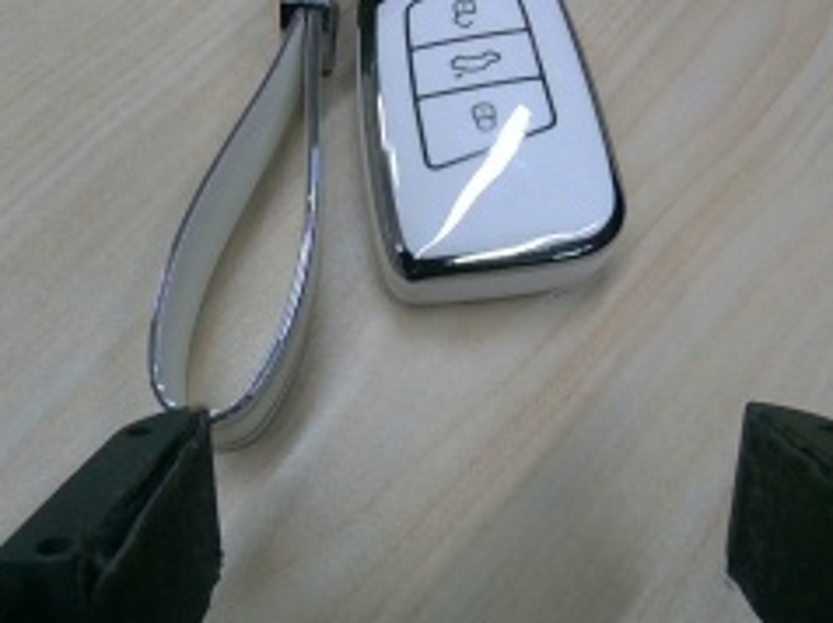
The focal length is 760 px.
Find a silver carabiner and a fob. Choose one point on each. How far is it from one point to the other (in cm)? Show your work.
Silver carabiner: pixel (176, 334), depth ≈ 12.2 cm
Fob: pixel (495, 194), depth ≈ 12.1 cm
Gap across the image ≈ 5.6 cm
Depth gap = 12.2 − 12.1 = 0.1 cm
Straight-line distance = √(gap across the image² + depth gap²) = √(5.6² + 0.1²) = 5.6 cm
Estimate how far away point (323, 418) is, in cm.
12.3
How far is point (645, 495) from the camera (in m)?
0.122
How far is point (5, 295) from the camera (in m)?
0.125
